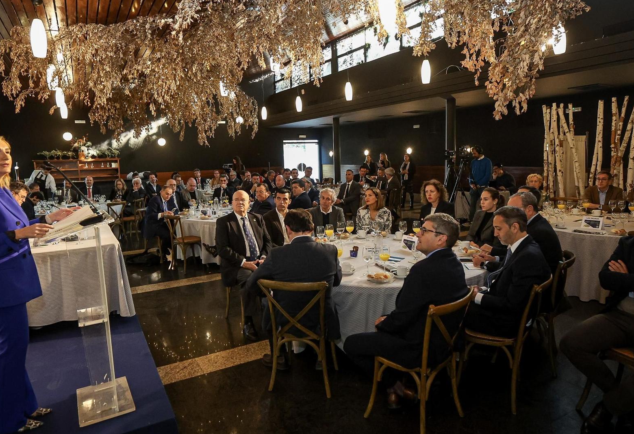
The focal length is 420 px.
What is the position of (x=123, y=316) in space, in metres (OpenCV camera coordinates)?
(-1.95, 1.00, 4.13)

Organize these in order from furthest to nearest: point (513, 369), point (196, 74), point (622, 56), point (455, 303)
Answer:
1. point (622, 56)
2. point (196, 74)
3. point (513, 369)
4. point (455, 303)

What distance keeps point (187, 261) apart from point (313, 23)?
4.37 metres

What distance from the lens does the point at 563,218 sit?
5.42 m

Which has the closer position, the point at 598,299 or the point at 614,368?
the point at 614,368

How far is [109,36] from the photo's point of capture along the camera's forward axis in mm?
5739

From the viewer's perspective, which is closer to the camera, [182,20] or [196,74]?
[182,20]

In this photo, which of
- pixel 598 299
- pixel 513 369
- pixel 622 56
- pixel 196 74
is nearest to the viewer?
pixel 513 369

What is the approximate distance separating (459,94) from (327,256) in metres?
9.32

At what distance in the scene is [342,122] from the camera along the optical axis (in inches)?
723

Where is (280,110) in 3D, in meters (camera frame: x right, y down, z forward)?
(-1.73, -4.97, 19.39)

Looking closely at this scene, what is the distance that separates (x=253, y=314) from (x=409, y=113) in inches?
502

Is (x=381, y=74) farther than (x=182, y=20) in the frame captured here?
Yes

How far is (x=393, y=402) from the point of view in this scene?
276cm

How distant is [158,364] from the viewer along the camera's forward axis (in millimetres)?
3461

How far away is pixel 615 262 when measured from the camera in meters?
2.76

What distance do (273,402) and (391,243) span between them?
6.56ft

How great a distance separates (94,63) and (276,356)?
537 centimetres

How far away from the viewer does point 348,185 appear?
8.78 meters

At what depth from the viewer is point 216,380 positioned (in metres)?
3.20

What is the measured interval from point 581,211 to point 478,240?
2.22m

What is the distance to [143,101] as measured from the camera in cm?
722

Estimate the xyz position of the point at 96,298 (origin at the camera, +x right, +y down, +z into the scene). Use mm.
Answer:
(-2175, 808, 4046)
